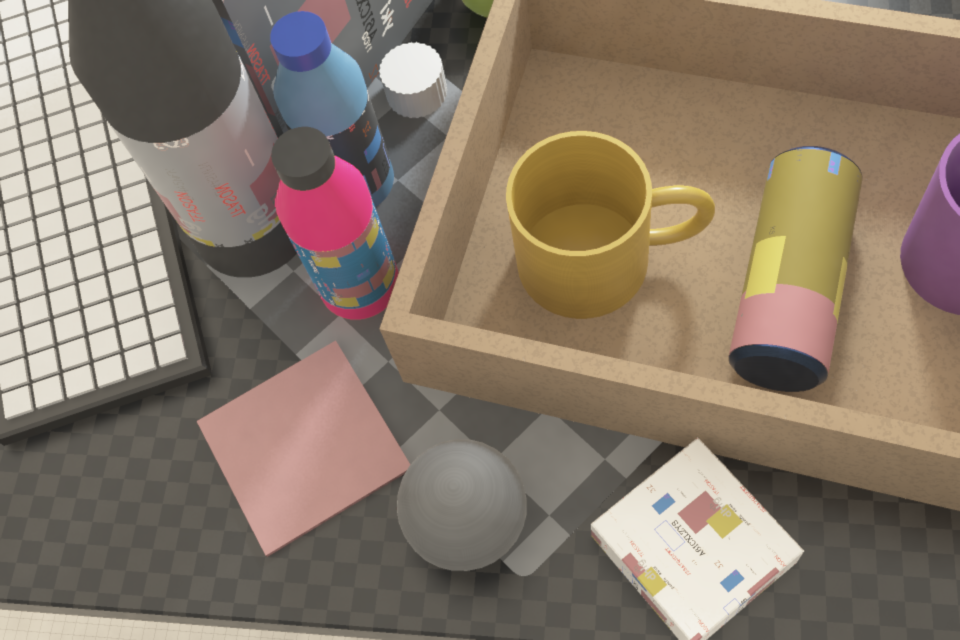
[request] Distance between the surface at (257, 75) and the ball near (461, 505) please
I need it in inches.
[reply] 10.6
[request] Give me the range from the camera to the bottle near (329, 98). I need it in inches.
[reply] 24.5
[request] i need the depth for the ball near (461, 505)
I need it in inches.
[reply] 22.2
[request] I need the actual distance from the bottle near (329, 98) to the can near (796, 270), not the on-screen one. I need it in inches.
[reply] 10.6
[request] Report the depth value at the can near (796, 270). I need it in inches.
[reply] 24.0
[request] What's the depth of the surface at (257, 75) in this frame in inches?
[reply] 25.3
[request] Report the depth value at the surface at (945, 93). I need it in inches.
[reply] 26.9
